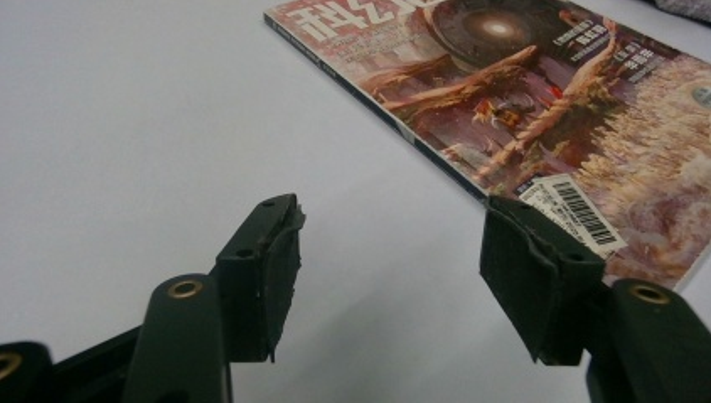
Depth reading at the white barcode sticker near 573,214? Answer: Approximately 5.9 inches.
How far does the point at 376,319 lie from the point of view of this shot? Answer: It's 5.0 inches away.
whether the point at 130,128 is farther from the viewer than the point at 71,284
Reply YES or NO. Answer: YES
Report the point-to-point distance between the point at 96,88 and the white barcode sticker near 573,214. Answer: roughly 9.5 inches
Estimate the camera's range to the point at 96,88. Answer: Maybe 7.6 inches.
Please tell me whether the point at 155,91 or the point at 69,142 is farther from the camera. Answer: The point at 155,91 is farther.
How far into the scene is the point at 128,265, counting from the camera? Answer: The depth is 5.2 inches.
